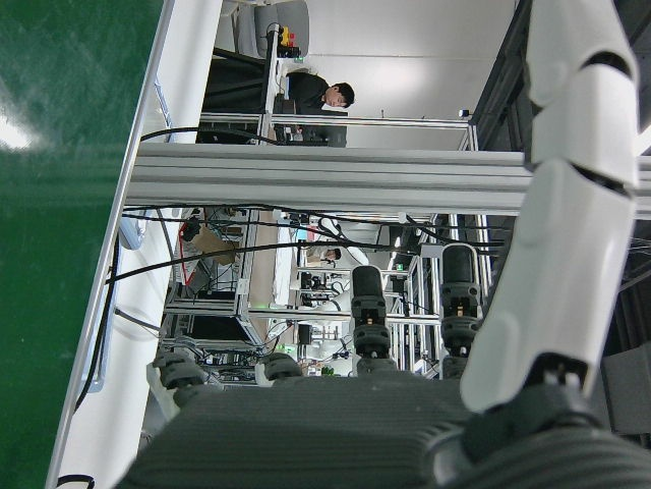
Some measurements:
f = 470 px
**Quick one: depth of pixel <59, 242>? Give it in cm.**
24.8 centimetres

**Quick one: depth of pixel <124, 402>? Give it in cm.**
96.7 centimetres

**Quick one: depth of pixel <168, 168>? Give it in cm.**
48.3 centimetres

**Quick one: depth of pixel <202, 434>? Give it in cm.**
10.0 centimetres

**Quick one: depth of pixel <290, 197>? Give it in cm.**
48.0 centimetres

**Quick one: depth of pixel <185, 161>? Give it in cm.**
48.7 centimetres

